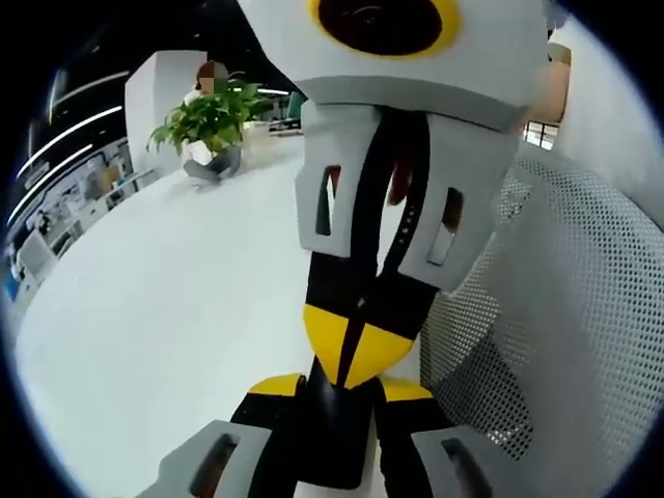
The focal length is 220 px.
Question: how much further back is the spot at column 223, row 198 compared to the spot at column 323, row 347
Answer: 28.3 cm

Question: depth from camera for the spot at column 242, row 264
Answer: 21.7 cm

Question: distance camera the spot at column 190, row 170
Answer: 39.8 cm

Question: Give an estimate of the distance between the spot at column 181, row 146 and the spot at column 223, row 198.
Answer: 35.4 cm

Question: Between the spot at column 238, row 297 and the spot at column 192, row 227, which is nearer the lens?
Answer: the spot at column 238, row 297

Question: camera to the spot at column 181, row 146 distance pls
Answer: 45.6 cm

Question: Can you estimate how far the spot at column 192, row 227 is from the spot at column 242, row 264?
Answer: 16.5 cm

